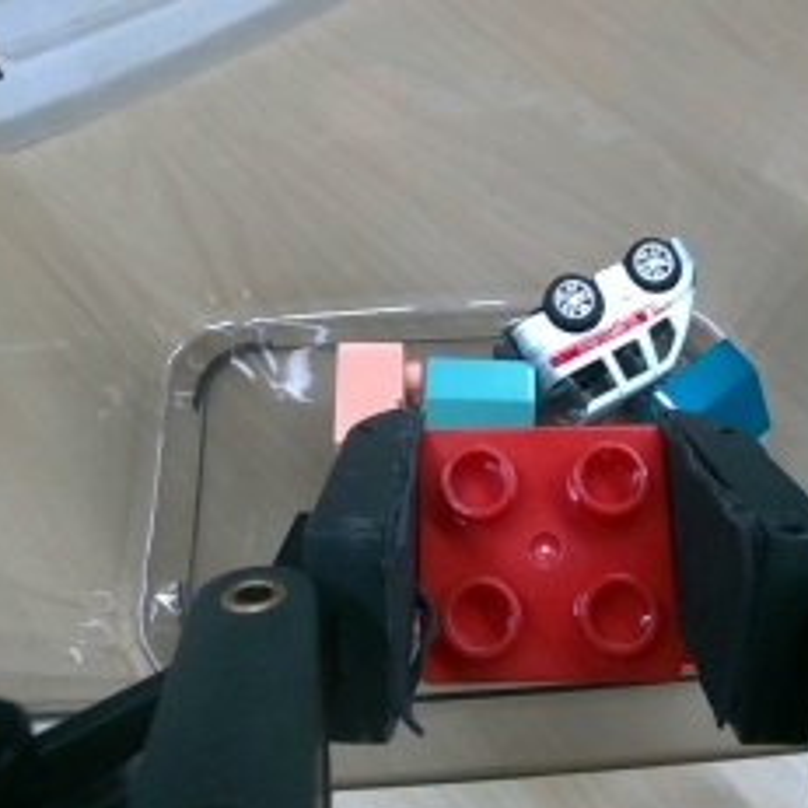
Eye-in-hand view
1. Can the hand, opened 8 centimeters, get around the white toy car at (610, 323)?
Yes.
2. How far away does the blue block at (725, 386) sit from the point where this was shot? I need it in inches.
It's about 8.8 inches away.
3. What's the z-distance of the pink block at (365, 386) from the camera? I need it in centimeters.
Maybe 22.0 centimeters.
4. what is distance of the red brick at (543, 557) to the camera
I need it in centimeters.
The depth is 9.4 centimeters.
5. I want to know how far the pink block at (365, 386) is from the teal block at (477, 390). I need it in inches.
That's roughly 1.3 inches.
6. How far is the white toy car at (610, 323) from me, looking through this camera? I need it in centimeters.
21.9 centimeters.
